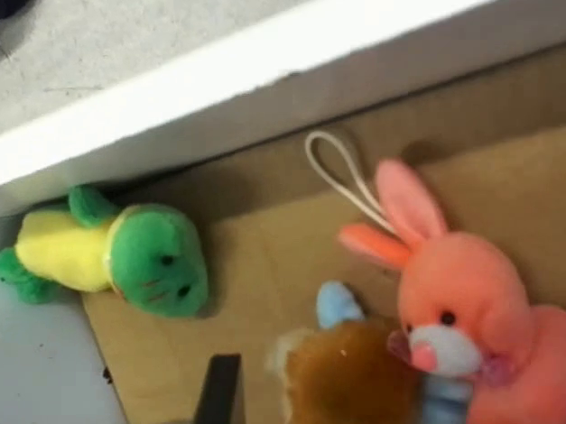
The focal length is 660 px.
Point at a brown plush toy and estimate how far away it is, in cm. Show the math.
Location: (353, 389)
Edge pixels: (285, 400), (422, 379)
Size in the image = √((422 - 285)² + (400 - 379)²) = 139 px
Physical size ≈ 4.5 cm
Distance = focal length × physical size / size in the image = 660 × 4.5 / 139 = 21.4 cm
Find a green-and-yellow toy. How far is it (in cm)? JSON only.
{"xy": [123, 253], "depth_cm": 21.0}
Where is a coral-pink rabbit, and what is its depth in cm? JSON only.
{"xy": [538, 361], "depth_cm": 17.5}
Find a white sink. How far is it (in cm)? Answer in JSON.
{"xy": [195, 100], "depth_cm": 13.8}
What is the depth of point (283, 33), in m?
0.126
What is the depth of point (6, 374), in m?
0.236
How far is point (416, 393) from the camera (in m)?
0.202
